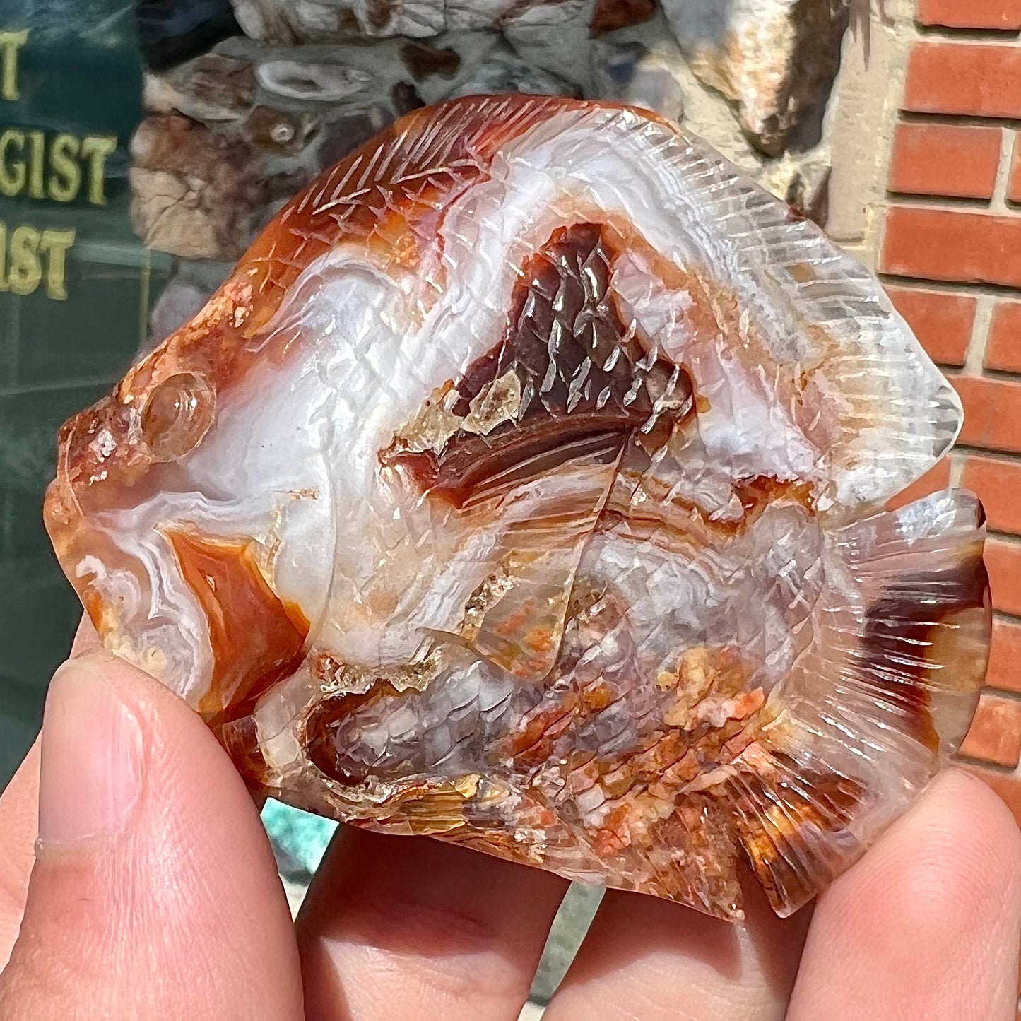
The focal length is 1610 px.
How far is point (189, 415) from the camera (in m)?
0.124
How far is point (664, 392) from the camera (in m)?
0.126
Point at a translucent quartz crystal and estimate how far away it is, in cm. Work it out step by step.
Location: (546, 511)
Endpoints: (132, 375), (982, 653)
Span in pixels = √((982 − 132)² + (653 − 375)²) = 894 px
True span ≈ 7.0 cm
Depth = focal length × true span ÷ span in pixels = 1610 × 7.0 ÷ 894 = 12.6 cm
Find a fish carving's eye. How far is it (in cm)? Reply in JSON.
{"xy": [178, 415], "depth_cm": 12.4}
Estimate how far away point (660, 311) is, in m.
0.125
